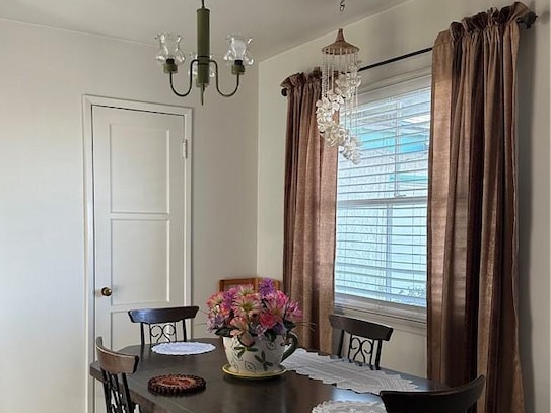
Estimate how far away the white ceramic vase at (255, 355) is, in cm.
248.6
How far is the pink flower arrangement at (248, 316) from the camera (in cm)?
243.2
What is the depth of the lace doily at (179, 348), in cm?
306.8
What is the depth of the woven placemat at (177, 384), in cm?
238.7
